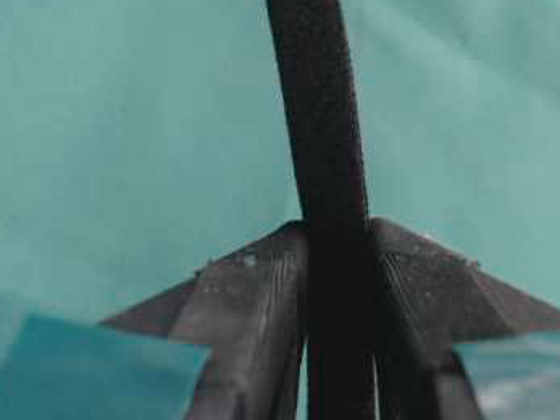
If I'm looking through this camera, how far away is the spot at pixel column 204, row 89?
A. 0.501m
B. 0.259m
A. 0.501m
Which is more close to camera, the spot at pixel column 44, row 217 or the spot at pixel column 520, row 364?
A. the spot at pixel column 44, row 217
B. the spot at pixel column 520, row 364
B. the spot at pixel column 520, row 364
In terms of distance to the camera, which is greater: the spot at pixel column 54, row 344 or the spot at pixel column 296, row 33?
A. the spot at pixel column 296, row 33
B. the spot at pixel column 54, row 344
A. the spot at pixel column 296, row 33
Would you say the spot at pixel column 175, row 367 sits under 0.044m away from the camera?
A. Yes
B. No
B. No
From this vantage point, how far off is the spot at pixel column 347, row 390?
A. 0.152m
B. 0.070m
A. 0.152m
